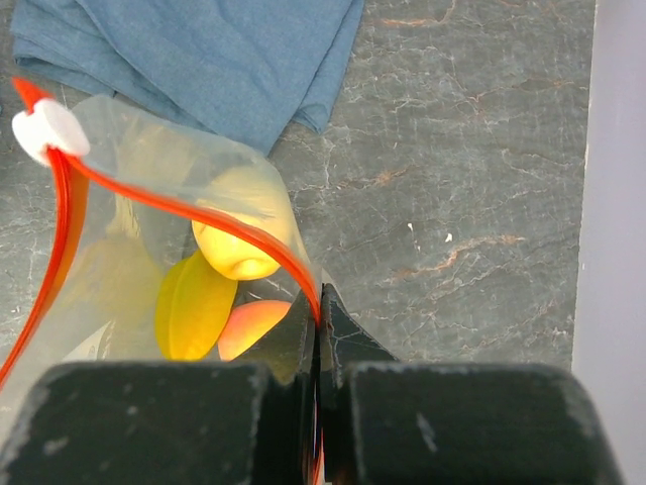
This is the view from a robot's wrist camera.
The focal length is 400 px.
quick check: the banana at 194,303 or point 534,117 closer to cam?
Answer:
The banana at 194,303.
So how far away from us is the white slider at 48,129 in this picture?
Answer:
Roughly 3.8 inches.
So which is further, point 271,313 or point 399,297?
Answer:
Point 399,297.
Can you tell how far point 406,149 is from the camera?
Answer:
Roughly 16.2 inches.
